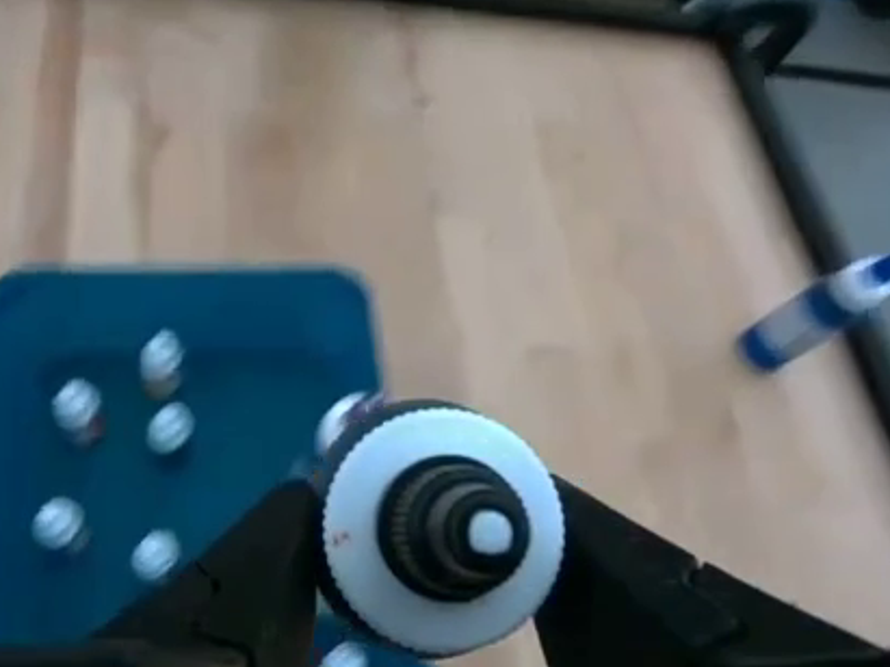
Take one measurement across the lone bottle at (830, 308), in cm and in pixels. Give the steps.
Actual size ≈ 3.2 cm
Edges: (812, 282), (843, 326)
Size in the image = √((843 − 812)² + (326 − 282)²) = 54 px
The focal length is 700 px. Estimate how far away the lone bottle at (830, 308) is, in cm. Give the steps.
Depth = focal length × actual size / size in the image = 700 × 3.2 / 54 = 41.5 cm
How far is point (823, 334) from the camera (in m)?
0.43
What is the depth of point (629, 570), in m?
0.07
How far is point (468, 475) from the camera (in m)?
0.07
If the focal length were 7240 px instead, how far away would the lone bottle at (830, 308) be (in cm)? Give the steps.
Depth = focal length × actual size / size in the image = 7240 × 3.2 / 54 = 429.0 cm
